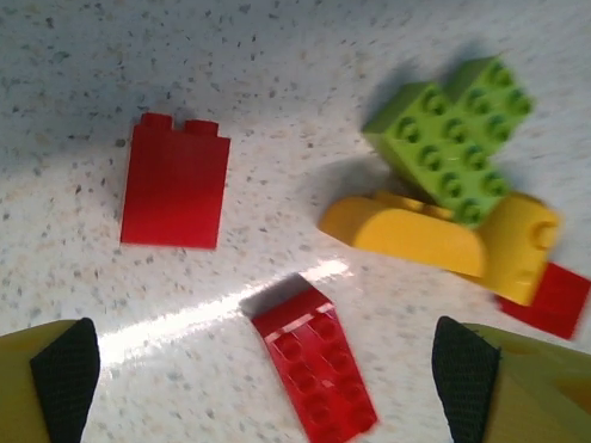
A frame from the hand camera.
lateral offset of the smooth red brick located at x=174, y=182 from the gripper fingers (meters)?

0.030m to the left.

Robot self-check: advance 0.03m in gripper direction; still short of the smooth red brick located at x=174, y=182?

Yes.

What forward advance puts the fingertips level with the studded red brick located at x=315, y=367 (meters)?

0.065m.

aim check on the studded red brick located at x=315, y=367, tolerance 0.05m

No.

